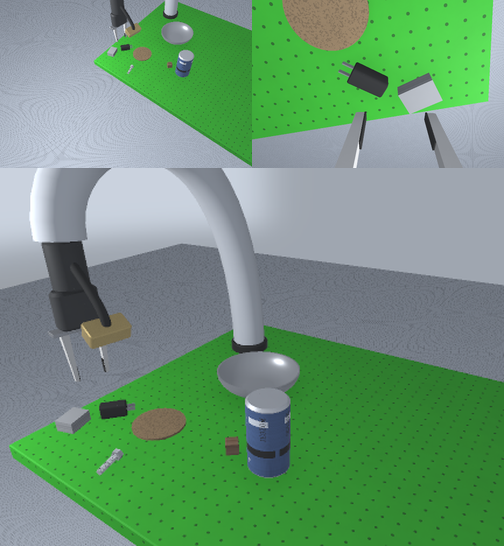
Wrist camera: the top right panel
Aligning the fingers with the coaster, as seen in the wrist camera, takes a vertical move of 67 millimeters up.
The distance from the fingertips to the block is 98 millimeters.
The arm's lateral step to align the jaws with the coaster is 77 millimeters to the left.
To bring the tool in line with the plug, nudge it left.
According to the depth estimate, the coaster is 184 millimeters from the camera.
